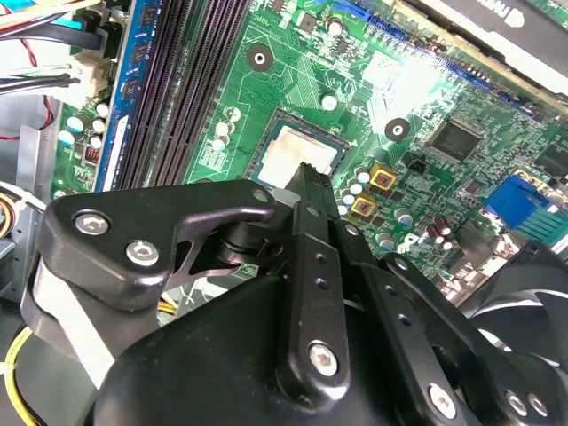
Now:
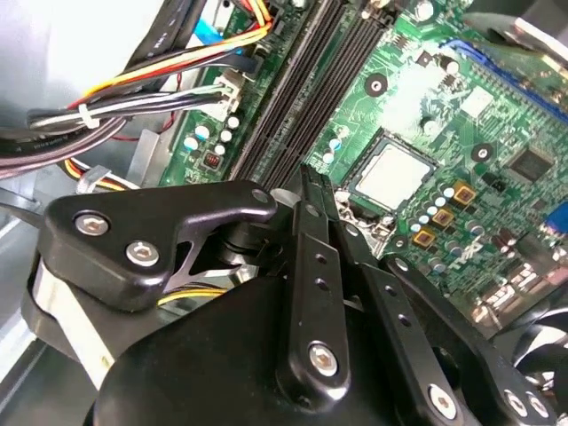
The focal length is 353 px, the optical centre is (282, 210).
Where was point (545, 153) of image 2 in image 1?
[470, 126]
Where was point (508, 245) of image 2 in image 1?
[443, 235]
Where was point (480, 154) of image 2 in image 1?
[395, 132]
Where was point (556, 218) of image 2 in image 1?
[493, 202]
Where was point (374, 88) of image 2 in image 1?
[258, 61]
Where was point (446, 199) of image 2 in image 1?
[364, 185]
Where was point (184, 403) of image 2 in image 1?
on the gripper
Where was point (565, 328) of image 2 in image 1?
[497, 329]
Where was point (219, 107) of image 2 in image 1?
[69, 92]
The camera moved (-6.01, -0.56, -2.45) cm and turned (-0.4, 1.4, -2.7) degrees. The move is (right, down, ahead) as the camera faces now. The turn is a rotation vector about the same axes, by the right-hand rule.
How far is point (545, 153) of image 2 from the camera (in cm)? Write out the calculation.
In image 1: (470, 126)
Lens distortion: small
Corrected for the turn = (470, 126) rotated by (0.4, -1.4, 2.7) degrees = (463, 133)
Parallax in x = 463 - 545 = -82 px
Pixels from centre = 463 - 282 = 181 px
Depth = (focal length * move right - pixels from centre * move ahead) / parallax = (353 * (-6.01) - 181 * (-2.45)) / (-82) = (-2121.53 - (-443.45)) / (-82) = -1678.08 / (-82) = 20.5 cm
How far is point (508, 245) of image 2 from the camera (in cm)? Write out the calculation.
In image 1: (443, 235)
Lens distortion: small
Corrected for the turn = (443, 235) rotated by (0.4, -1.4, 2.7) degrees = (431, 240)
Parallax in x = 431 - 508 = -77 px
Pixels from centre = 431 - 282 = 149 px
Depth = (focal length * move right - pixels from centre * move ahead) / parallax = (353 * (-6.01) - 149 * (-2.45)) / (-77) = (-2121.53 - (-365.05)) / (-77) = -1756.48 / (-77) = 22.8 cm
